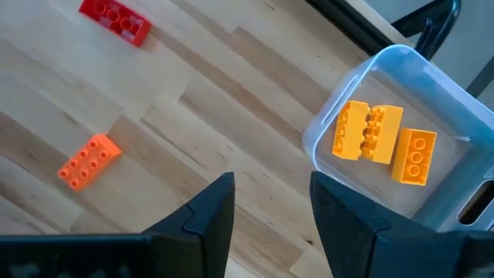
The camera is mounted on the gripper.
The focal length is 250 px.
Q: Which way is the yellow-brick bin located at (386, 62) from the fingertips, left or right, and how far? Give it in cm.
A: Around 13.5 centimeters to the right.
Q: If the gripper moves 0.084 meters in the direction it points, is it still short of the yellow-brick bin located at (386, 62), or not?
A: Yes.
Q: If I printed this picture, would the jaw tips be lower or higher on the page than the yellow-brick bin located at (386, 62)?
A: In the picture, the jaw tips appear lower than the yellow-brick bin located at (386, 62).
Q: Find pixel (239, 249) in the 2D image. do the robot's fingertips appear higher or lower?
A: The robot's fingertips are higher in the 2D image.
